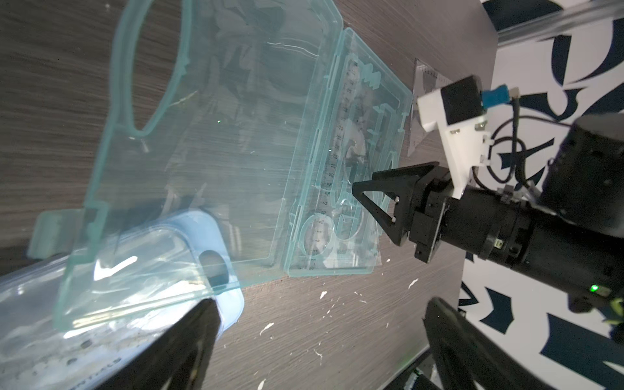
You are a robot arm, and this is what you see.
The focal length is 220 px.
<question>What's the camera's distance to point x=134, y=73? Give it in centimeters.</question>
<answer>about 14.0 cm</answer>
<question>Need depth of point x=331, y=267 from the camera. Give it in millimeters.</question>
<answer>about 278 mm</answer>
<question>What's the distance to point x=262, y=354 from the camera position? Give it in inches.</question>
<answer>about 9.0 in</answer>
